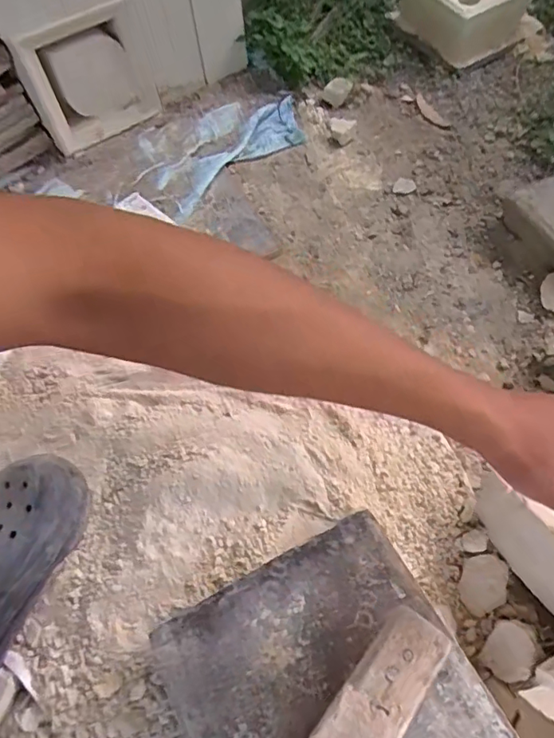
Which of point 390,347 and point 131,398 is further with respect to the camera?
point 131,398

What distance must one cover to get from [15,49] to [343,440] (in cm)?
65.4

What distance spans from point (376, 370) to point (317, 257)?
1.842ft

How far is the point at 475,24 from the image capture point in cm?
103.8

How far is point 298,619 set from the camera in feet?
1.620

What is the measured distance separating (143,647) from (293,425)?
0.264 metres

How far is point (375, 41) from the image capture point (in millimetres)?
1118

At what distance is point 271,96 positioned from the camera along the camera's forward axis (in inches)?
40.79

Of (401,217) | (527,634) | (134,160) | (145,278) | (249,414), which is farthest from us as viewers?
(134,160)

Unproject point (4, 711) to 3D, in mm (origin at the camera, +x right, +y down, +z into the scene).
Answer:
(-263, 331, 529)

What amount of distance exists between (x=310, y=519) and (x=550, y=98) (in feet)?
3.127

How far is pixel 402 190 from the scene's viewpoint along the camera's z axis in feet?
2.887

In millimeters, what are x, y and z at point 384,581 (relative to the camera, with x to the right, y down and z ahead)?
(103, 203, 505)

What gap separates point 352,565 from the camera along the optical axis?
0.515 metres

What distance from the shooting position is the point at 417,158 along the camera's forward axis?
0.931 m

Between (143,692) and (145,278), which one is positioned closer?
(145,278)

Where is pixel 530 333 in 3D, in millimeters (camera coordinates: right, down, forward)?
(344, -48, 705)

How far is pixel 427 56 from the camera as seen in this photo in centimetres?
107.9

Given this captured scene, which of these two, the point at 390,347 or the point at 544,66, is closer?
the point at 390,347

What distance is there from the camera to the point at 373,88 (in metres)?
1.062

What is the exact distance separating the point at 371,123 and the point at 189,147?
34.6 cm

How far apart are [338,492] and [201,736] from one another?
24.5 cm

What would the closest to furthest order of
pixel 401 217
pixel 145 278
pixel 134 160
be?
pixel 145 278 < pixel 401 217 < pixel 134 160
